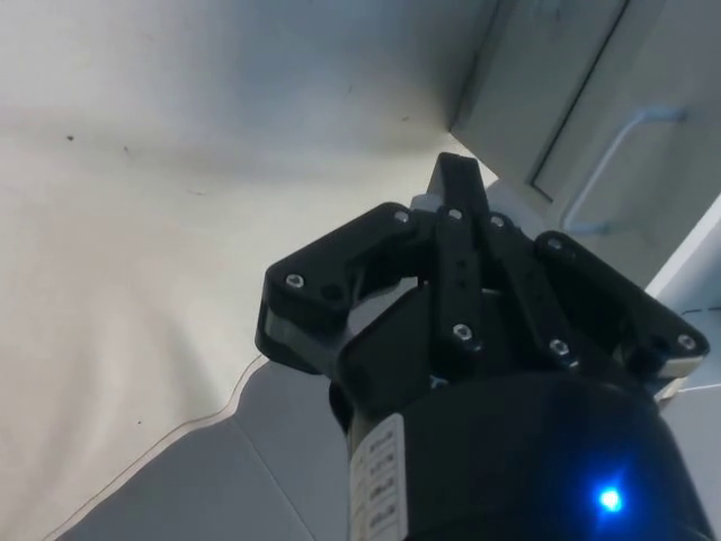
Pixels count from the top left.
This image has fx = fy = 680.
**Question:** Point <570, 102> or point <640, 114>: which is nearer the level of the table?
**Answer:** point <570, 102>

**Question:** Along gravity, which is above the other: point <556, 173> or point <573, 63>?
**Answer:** point <556, 173>

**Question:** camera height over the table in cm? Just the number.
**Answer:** 32.5

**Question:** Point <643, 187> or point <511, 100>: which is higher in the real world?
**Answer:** point <643, 187>

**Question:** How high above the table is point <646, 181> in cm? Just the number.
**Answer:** 23.3

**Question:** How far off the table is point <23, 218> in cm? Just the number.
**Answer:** 0.0

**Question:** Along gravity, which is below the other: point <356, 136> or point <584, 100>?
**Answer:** point <356, 136>

